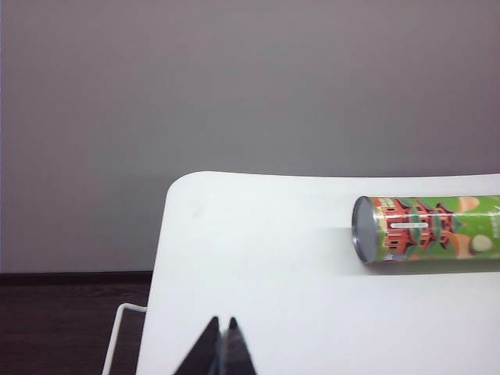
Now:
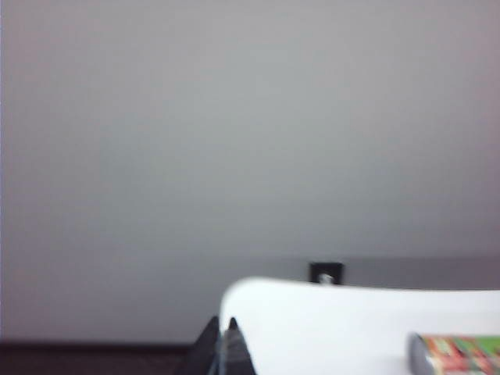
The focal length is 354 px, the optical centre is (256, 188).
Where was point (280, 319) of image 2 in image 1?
[229, 198]
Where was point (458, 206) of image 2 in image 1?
[406, 118]
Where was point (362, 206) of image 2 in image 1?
[316, 118]
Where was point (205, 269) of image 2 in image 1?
[155, 188]
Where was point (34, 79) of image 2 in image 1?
out of view
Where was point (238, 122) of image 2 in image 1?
[184, 14]
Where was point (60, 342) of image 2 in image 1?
[0, 273]
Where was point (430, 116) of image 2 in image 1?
[385, 16]
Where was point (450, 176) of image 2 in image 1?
[401, 85]
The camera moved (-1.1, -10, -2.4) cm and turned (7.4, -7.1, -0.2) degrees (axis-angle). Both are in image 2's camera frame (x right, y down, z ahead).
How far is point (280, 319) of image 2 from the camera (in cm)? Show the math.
In image 1: (229, 198)
Lens distortion: small
With the camera's turn undone = (229, 198) rotated by (-7.4, 7.1, 0.2) degrees = (273, 244)
Disparity in y = 244 − 319 = -75 px
Pixels from centre = 244 − 188 = 56 px
Depth = (focal length × move down − pixels from centre × move ahead) / disparity = (354 × (-10) − 56 × (-2.4)) / (-75) = (-3540 − (-134.4)) / (-75) = -3405.6 / (-75) = 45.4 cm
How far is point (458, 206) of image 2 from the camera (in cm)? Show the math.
In image 1: (406, 118)
Lens distortion: small
With the camera's turn undone = (406, 118) rotated by (-7.4, 7.1, 0.2) degrees = (458, 162)
Disparity in y = 162 − 206 = -44 px
Pixels from centre = 162 − 188 = -26 px
Depth = (focal length × move down − pixels from centre × move ahead) / disparity = (354 × (-10) − (-26) × (-2.4)) / (-44) = (-3540 − 62.4) / (-44) = -3602.4 / (-44) = 81.9 cm
